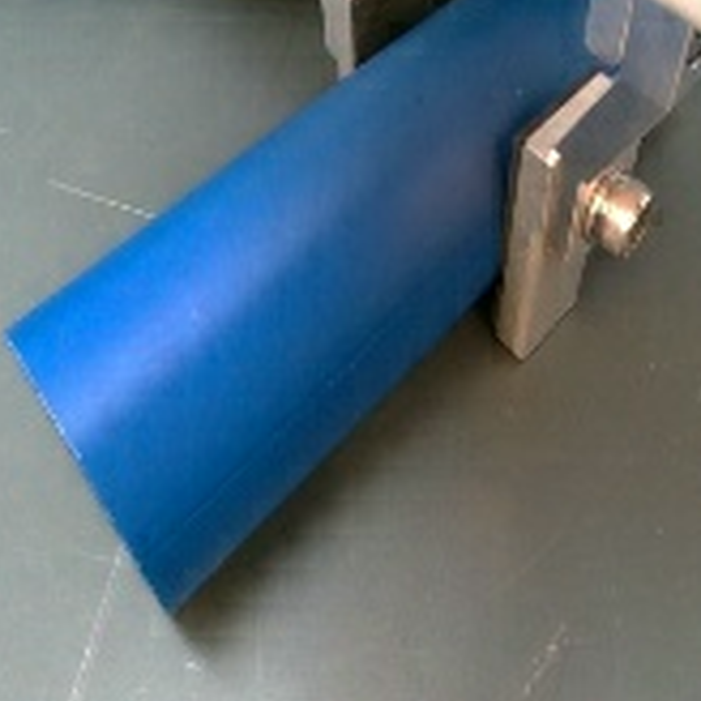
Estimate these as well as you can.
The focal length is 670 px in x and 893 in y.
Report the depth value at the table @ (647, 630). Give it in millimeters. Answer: 108
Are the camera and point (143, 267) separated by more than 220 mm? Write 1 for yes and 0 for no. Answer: 0
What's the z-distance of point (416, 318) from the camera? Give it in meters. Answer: 0.127
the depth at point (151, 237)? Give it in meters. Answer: 0.113
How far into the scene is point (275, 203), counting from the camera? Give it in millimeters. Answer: 114
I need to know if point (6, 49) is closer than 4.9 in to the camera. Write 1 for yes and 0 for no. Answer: 0
